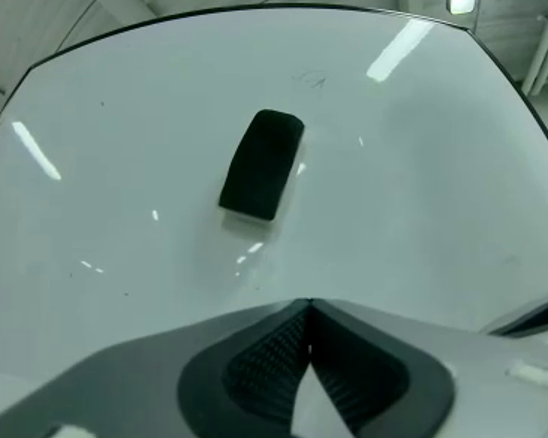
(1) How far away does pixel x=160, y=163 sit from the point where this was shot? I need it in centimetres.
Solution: ~21.2cm
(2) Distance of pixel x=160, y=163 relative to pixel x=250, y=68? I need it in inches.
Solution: ~6.2in
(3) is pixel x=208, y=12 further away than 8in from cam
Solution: yes
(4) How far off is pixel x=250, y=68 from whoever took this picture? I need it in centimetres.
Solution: ~24.4cm
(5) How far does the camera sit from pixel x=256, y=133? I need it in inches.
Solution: ~7.8in
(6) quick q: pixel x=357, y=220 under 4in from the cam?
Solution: no
